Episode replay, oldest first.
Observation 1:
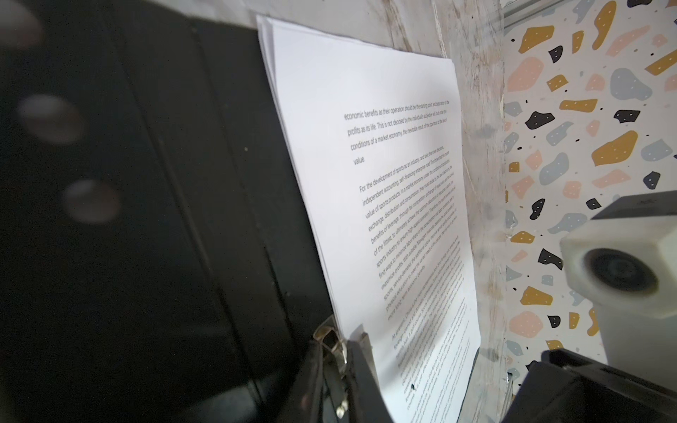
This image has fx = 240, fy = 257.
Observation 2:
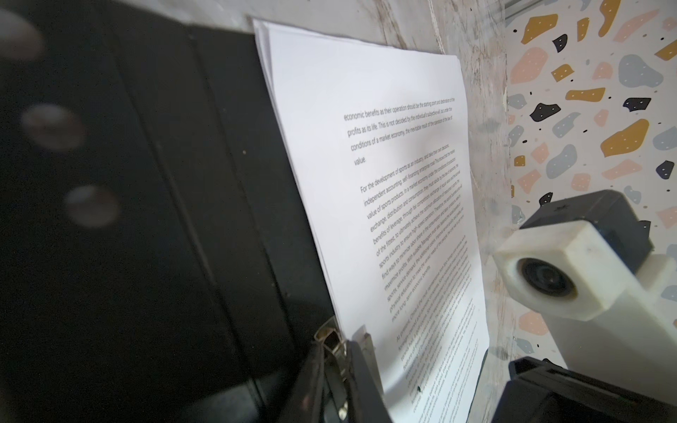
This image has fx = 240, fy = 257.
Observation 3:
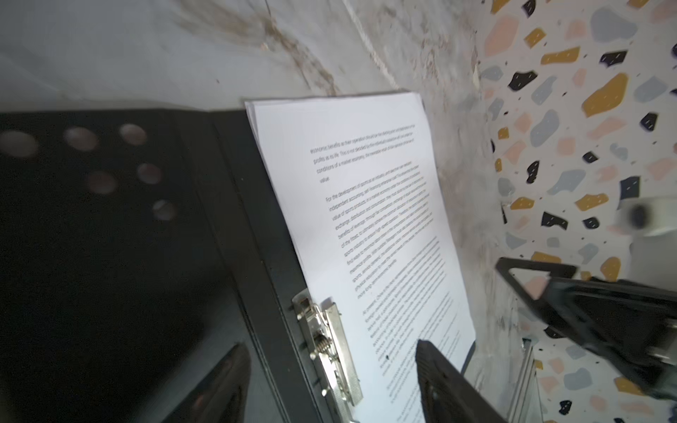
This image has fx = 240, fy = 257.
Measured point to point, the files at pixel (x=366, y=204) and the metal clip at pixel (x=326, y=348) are 0.103 m apart.
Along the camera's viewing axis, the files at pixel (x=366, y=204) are 0.192 m out.
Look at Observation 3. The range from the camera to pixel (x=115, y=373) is 0.088 m.
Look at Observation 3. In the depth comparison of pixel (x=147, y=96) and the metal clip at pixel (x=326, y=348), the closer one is pixel (x=147, y=96).
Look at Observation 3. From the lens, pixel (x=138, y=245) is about 0.095 m away.
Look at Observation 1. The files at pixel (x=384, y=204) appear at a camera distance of 0.132 m.
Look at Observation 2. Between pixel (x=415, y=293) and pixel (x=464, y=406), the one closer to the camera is pixel (x=415, y=293).
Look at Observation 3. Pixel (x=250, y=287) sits 0.124 m from the camera.
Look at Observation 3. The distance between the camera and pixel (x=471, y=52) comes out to 0.421 m.
